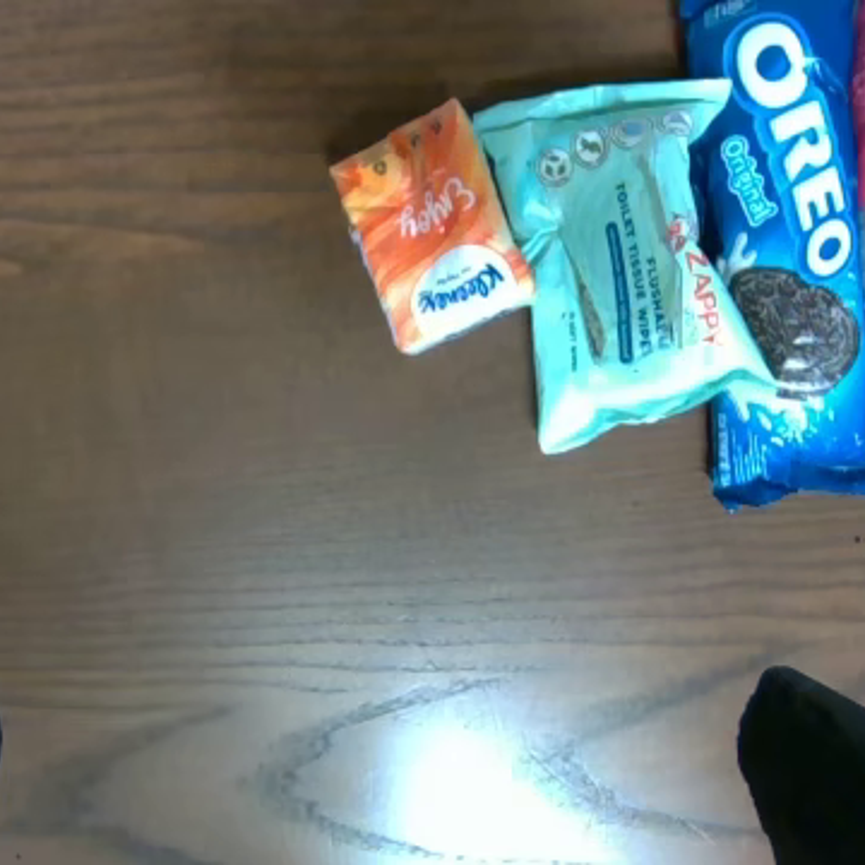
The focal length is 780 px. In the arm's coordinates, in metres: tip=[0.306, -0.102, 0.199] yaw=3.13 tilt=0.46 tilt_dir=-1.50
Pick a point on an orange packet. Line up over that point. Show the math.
Orange packet: at (445, 263)
Going straight down, the gripper lands at: (382, 524)
Error right in the image ≈ 0.021 m
Error up in the image ≈ 0.094 m
Image right, in the arm's axes = (cos(yaw), sin(yaw)) = (cos(3.13), sin(3.13)) = (-1.000, 0.012)
Image up, in the arm's axes = (-sin(yaw), cos(yaw)) = (-0.012, -1.000)
Move = error right × image right + error up × image up = 0.021 × (-1.000, 0.012) + 0.094 × (-0.012, -1.000) = (-0.022, -0.094) m
Target = tip + move = (0.306, -0.102) + (-0.022, -0.094) = (0.284, -0.196) m
Distance to move = √((-0.022)² + (-0.094)²) = 0.097 m
Lined up before the move (within 0.02 m)? 0.097 ≥ 0.02, so no
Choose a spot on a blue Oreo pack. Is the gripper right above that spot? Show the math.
Blue Oreo pack: at (798, 428)
Going straight down, the gripper lands at: (382, 524)
Error right in the image ≈ 0.142 m
Error up in the image ≈ 0.039 m
Image right, in the arm's axes = (cos(yaw), sin(yaw)) = (cos(3.13), sin(3.13)) = (-1.000, 0.012)
Image up, in the arm's axes = (-sin(yaw), cos(yaw)) = (-0.012, -1.000)
Move = error right × image right + error up × image up = 0.142 × (-1.000, 0.012) + 0.039 × (-0.012, -1.000) = (-0.142, -0.037) m
Target = tip + move = (0.306, -0.102) + (-0.142, -0.037) = (0.164, -0.139) m
Distance to move = √((-0.142)² + (-0.037)²) = 0.147 m
Lined up (within 0.02 m)? 0.147 ≥ 0.02, so no
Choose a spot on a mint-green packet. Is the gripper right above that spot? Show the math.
Mint-green packet: at (642, 344)
Going straight down, the gripper lands at: (382, 524)
Error right in the image ≈ 0.086 m
Error up in the image ≈ 0.066 m
Image right, in the arm's axes = (cos(yaw), sin(yaw)) = (cos(3.13), sin(3.13)) = (-1.000, 0.012)
Image up, in the arm's axes = (-sin(yaw), cos(yaw)) = (-0.012, -1.000)
Move = error right × image right + error up × image up = 0.086 × (-1.000, 0.012) + 0.066 × (-0.012, -1.000) = (-0.087, -0.065) m
Target = tip + move = (0.306, -0.102) + (-0.087, -0.065) = (0.219, -0.167) m
Distance to move = √((-0.087)² + (-0.065)²) = 0.109 m
Lined up (within 0.02 m)? 0.109 ≥ 0.02, so no
